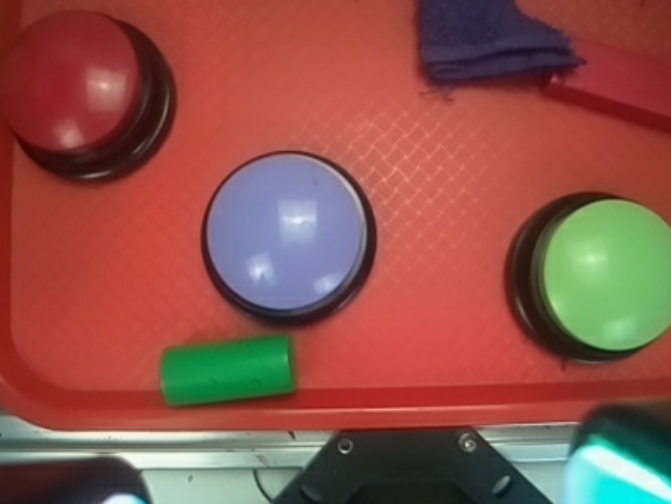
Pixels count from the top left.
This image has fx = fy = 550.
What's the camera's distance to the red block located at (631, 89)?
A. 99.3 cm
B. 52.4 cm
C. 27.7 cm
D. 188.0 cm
C. 27.7 cm
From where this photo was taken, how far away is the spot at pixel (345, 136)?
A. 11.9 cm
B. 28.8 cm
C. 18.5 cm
B. 28.8 cm
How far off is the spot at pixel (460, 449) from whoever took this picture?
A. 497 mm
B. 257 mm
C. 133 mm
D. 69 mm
B. 257 mm
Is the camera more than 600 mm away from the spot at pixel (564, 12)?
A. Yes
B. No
B. No
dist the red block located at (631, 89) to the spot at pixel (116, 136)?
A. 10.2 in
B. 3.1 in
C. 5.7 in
A. 10.2 in
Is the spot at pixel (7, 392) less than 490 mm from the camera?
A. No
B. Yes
B. Yes
